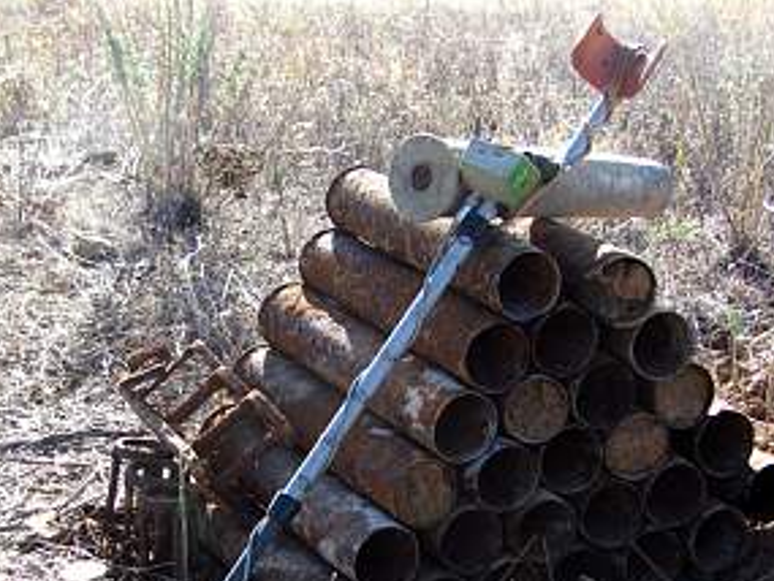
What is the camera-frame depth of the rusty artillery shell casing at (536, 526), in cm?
344.3
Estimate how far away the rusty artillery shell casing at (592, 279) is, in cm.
324.8
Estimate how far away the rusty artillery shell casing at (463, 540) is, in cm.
339.6
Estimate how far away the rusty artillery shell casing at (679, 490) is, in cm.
359.0
